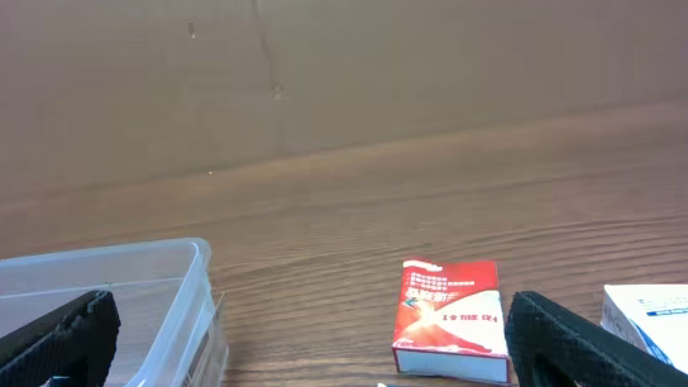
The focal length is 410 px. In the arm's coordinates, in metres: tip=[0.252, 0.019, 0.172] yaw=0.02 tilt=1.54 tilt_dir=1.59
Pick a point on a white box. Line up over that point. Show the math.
White box: pixel (662, 315)
Going straight down, the gripper lands: below the picture
Gap right in the picture: about 0.177 m
Gap up in the picture: about 0.099 m
Picture right, in the arm's axes = (cos(yaw), sin(yaw)) = (cos(0.02), sin(0.02)) = (1.000, 0.020)
Picture up, in the arm's axes = (-sin(yaw), cos(yaw)) = (-0.020, 1.000)
Move = gap right * picture right + gap up * picture up = 0.177 * (1.000, 0.020) + 0.099 * (-0.020, 1.000) = (0.175, 0.103) m
Target = tip + move = (0.252, 0.019) + (0.175, 0.103) = (0.427, 0.122) m
Distance to move = sqrt(0.175^2 + 0.103^2) = 0.203 m
Already lined up (within 0.02 m)? 0.203 >= 0.02, so no
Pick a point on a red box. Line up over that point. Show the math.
Red box: pixel (449, 320)
Going straight down, the gripper lands: below the picture
Gap right in the picture: about 0.067 m
Gap up in the picture: about 0.133 m
Picture right, in the arm's axes = (cos(yaw), sin(yaw)) = (cos(0.02), sin(0.02)) = (1.000, 0.020)
Picture up, in the arm's axes = (-sin(yaw), cos(yaw)) = (-0.020, 1.000)
Move = gap right * picture right + gap up * picture up = 0.067 * (1.000, 0.020) + 0.133 * (-0.020, 1.000) = (0.064, 0.134) m
Target = tip + move = (0.252, 0.019) + (0.064, 0.134) = (0.316, 0.153) m
Distance to move = sqrt(0.064^2 + 0.134^2) = 0.148 m
Already lined up (within 0.02 m)? 0.148 >= 0.02, so no
